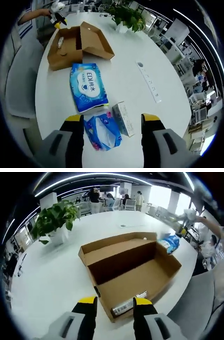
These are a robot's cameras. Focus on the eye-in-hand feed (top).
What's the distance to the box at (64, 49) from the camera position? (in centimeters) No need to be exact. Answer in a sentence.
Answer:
Measured from the camera, the box at (64, 49) is 33 cm away.
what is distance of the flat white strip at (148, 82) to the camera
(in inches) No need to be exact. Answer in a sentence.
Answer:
Seen from the camera, the flat white strip at (148, 82) lies at a depth of 15 in.
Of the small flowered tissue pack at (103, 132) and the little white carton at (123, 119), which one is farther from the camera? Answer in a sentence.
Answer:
Between the little white carton at (123, 119) and the small flowered tissue pack at (103, 132), the object deeper in the scene is the little white carton.
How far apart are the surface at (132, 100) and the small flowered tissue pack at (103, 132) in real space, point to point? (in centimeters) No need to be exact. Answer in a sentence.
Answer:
The real-world distance between the surface at (132, 100) and the small flowered tissue pack at (103, 132) is approximately 19 cm.
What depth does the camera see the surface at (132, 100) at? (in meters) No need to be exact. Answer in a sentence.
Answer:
The surface at (132, 100) is at a depth of 0.30 m.
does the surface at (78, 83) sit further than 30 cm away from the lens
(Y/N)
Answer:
N.
